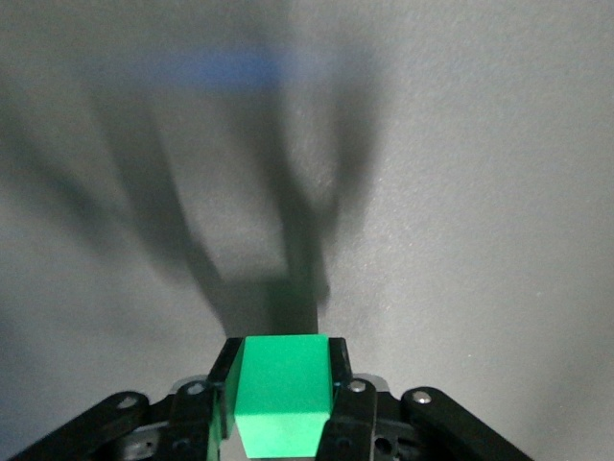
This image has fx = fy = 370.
Of the green cube at pixel (281, 394) and the surface at (228, 343), the one with the larger depth is the surface at (228, 343).
Comparing how far the surface at (600, 444) and the surface at (92, 187) are from the camera, the nearer is the surface at (92, 187).
The scene depth at the surface at (103, 363) is 177 mm.
